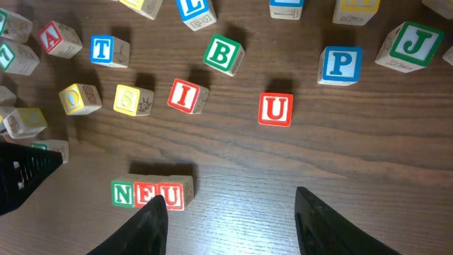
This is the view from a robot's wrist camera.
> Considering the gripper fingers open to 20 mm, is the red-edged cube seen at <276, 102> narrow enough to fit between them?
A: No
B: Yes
A: No
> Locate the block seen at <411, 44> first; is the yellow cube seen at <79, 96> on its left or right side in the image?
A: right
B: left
B: left
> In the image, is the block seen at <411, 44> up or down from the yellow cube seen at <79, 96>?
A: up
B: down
A: up
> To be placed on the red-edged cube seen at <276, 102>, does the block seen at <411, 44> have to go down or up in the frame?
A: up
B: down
B: down
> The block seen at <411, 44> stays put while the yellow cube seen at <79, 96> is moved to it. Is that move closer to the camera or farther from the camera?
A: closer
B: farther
A: closer
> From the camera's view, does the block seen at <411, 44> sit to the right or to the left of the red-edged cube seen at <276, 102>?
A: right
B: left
A: right
